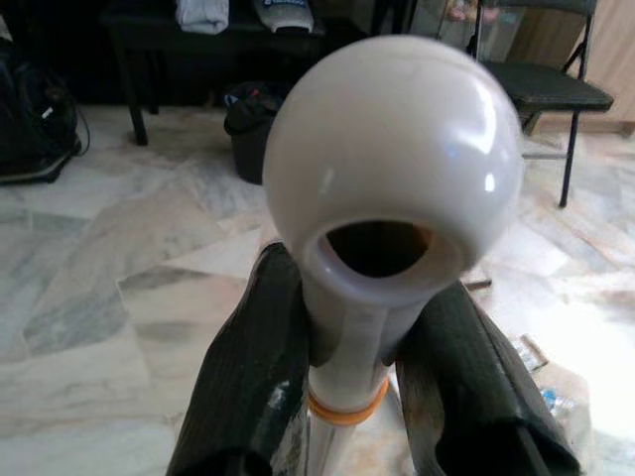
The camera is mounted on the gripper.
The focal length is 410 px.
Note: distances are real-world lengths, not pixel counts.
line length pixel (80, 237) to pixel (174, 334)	44 centimeters
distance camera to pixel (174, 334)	93 centimeters
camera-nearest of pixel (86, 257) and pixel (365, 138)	pixel (365, 138)
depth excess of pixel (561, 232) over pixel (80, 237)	26 centimeters
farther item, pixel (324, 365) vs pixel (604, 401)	pixel (604, 401)
